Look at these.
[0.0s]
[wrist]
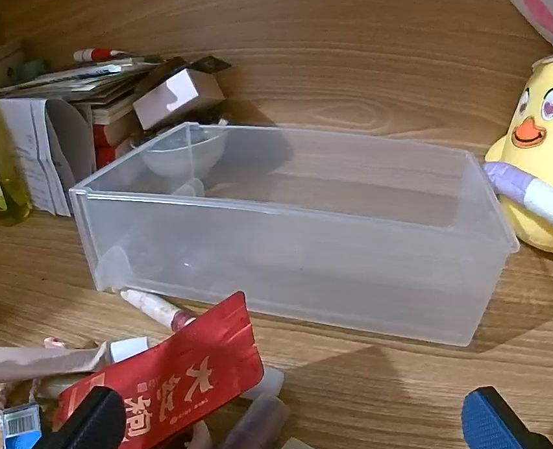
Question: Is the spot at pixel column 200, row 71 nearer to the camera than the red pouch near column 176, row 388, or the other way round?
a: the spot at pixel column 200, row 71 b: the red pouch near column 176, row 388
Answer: b

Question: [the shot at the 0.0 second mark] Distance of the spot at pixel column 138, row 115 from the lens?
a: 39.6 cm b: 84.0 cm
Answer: a

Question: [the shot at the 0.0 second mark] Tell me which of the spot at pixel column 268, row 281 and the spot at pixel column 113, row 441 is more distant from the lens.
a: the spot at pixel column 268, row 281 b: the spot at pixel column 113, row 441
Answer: a

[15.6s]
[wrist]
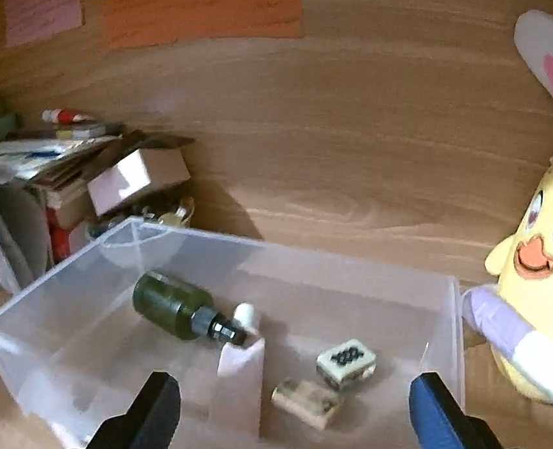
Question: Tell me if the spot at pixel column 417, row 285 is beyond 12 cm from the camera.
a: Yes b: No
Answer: a

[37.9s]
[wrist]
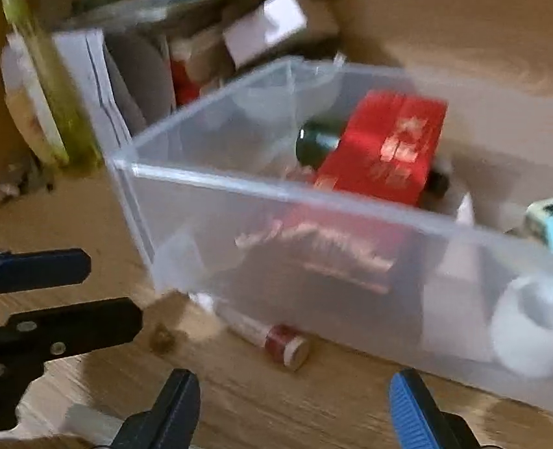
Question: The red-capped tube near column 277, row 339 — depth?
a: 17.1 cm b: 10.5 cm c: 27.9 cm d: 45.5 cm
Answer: a

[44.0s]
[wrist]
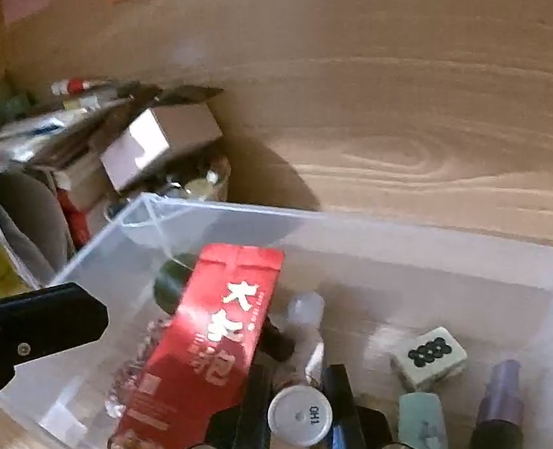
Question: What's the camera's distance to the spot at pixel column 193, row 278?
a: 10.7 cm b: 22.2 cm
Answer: b

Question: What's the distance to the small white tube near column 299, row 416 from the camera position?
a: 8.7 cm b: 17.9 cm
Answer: a

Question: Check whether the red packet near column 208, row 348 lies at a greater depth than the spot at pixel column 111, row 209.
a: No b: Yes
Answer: a

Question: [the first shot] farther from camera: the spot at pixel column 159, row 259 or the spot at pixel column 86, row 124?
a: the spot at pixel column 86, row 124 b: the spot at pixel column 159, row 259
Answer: a

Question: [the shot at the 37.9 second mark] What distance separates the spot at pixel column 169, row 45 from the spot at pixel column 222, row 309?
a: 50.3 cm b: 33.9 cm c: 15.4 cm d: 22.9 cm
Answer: d

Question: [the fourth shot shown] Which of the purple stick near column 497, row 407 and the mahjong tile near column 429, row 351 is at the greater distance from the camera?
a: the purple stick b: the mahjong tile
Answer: b

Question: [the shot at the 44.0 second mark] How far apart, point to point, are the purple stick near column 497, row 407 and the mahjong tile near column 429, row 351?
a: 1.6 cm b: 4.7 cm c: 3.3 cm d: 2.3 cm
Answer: b

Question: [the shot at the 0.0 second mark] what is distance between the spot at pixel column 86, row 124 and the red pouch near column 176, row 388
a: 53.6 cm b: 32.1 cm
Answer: b

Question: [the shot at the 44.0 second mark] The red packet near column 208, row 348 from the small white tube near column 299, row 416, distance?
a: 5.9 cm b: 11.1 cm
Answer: b

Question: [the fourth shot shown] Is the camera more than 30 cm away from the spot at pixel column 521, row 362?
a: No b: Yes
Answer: a

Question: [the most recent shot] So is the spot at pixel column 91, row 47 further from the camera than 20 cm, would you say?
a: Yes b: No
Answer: a

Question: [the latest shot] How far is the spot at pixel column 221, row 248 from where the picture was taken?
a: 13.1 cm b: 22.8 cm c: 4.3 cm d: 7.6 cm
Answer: b

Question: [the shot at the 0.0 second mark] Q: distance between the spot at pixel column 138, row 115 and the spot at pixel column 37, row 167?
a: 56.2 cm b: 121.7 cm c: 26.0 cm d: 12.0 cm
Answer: d

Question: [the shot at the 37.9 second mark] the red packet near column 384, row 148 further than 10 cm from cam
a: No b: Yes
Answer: b

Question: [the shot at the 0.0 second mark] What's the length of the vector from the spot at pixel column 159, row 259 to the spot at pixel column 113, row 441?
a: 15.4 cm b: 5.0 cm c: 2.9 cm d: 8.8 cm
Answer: a

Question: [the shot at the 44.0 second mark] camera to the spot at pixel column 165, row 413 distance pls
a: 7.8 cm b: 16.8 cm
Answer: b

